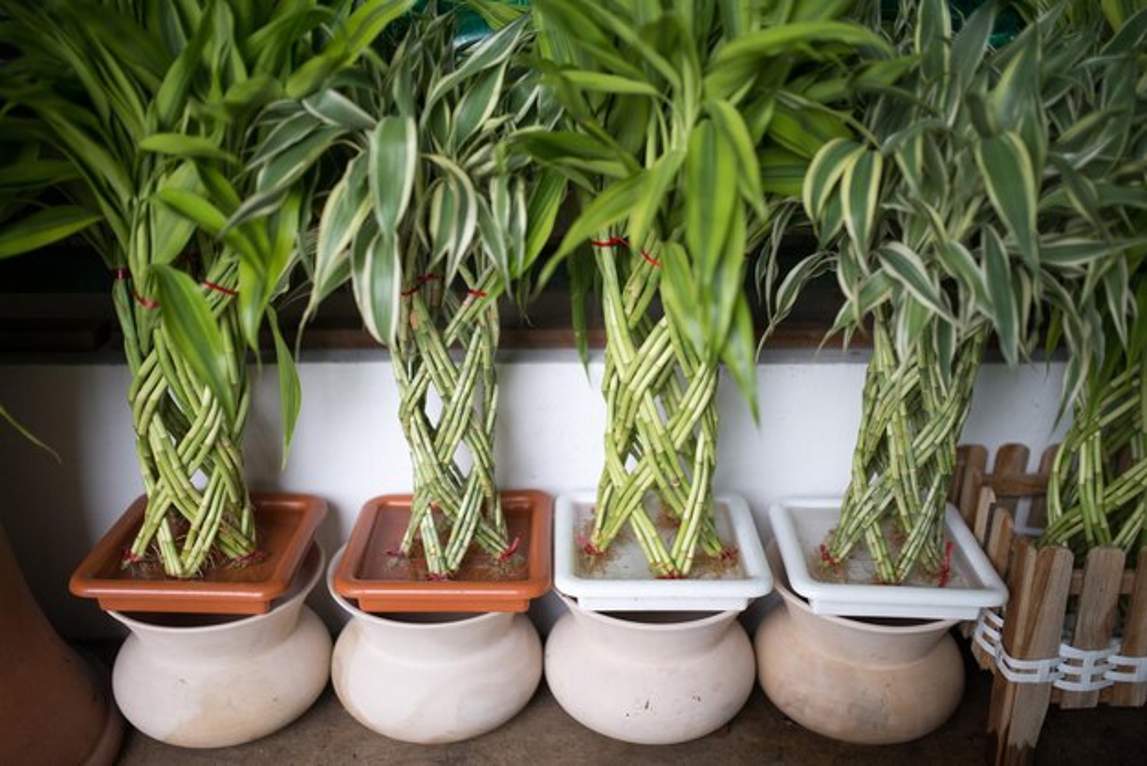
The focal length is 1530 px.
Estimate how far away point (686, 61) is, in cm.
114.4
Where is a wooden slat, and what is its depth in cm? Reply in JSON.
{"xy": [1096, 612], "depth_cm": 135.5}
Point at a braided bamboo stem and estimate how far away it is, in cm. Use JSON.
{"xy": [653, 424], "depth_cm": 130.4}
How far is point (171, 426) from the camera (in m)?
1.324
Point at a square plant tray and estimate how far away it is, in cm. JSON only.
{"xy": [217, 581], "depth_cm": 133.8}
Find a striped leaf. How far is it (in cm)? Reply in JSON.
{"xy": [1001, 294], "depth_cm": 113.7}
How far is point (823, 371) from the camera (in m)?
1.468
